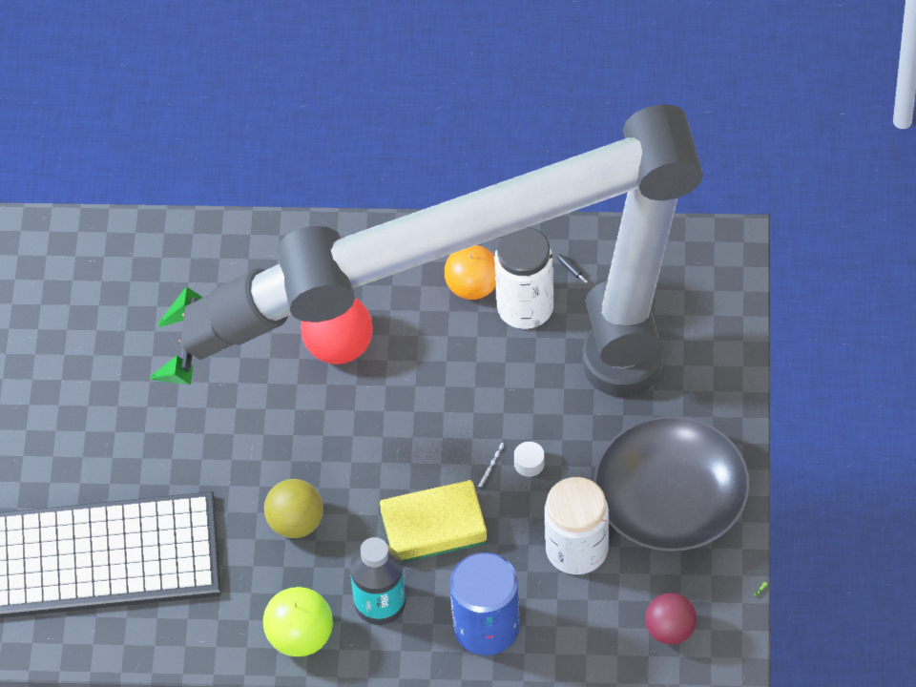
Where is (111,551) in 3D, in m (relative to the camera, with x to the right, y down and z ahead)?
(-0.390, 0.234, 4.359)

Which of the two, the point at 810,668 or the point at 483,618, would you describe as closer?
the point at 483,618

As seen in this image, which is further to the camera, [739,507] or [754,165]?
[754,165]

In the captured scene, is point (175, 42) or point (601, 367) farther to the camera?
point (175, 42)

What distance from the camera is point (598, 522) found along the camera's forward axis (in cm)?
426.3

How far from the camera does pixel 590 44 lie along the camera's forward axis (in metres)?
5.833

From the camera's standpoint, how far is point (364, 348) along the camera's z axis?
447.1cm

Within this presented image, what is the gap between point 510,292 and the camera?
445.1cm

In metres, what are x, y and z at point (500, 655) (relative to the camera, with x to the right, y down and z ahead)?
(0.047, 0.346, 4.292)

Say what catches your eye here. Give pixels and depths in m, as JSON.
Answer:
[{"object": "plug", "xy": [571, 267], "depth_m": 4.548}, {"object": "ball", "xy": [671, 618], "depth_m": 4.249}]

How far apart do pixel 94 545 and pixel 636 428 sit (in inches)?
24.67

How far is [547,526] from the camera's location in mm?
4287

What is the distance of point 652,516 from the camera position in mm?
4374

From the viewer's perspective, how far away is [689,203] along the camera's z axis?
5675 millimetres

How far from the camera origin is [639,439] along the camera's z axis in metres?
4.407

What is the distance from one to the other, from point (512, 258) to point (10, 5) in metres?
1.720

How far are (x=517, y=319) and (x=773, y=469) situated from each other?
103.2 cm

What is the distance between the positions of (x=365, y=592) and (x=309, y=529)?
12.8 centimetres
